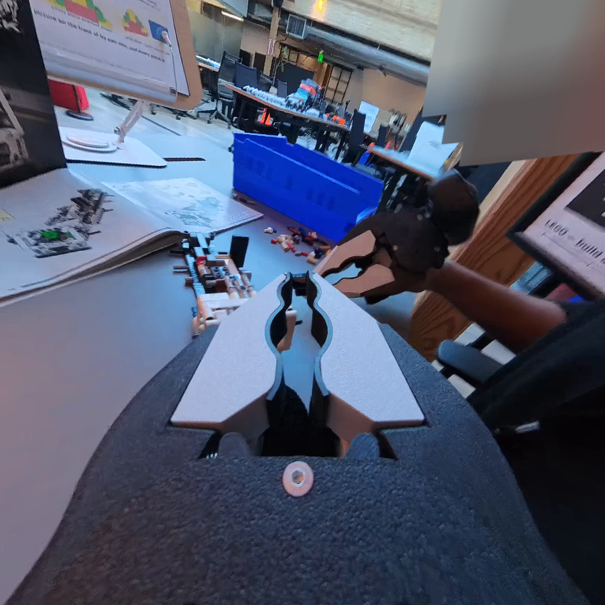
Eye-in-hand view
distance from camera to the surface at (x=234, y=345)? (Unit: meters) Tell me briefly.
Close to 0.087 meters.

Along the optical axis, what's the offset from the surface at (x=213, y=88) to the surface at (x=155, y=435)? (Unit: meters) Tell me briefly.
About -4.387 meters.

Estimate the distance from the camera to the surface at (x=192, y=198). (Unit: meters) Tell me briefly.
About 0.446 meters from the camera.

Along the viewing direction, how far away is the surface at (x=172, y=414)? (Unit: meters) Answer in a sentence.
Its depth is about 0.065 meters.

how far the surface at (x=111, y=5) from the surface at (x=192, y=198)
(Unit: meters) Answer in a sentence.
My estimate is 0.276 meters.

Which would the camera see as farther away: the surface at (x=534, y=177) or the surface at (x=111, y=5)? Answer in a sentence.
The surface at (x=534, y=177) sits farther back.

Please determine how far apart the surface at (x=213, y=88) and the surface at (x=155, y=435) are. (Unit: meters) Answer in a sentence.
It comes to 5.989 meters.

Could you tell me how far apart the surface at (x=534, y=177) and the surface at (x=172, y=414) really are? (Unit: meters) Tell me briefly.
Straight line: 0.862 meters.

